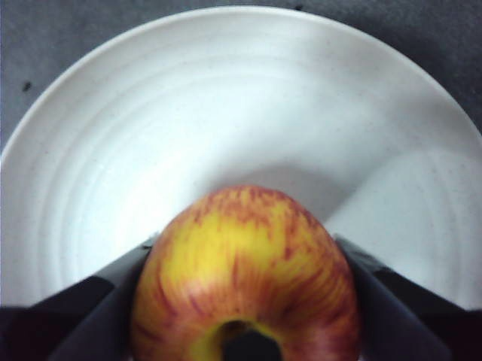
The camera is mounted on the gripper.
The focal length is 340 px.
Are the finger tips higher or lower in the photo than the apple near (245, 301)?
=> higher
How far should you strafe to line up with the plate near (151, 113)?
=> left by 3.7 centimetres
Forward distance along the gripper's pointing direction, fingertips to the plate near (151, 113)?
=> ~1.7 centimetres
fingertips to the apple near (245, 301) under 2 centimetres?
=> no
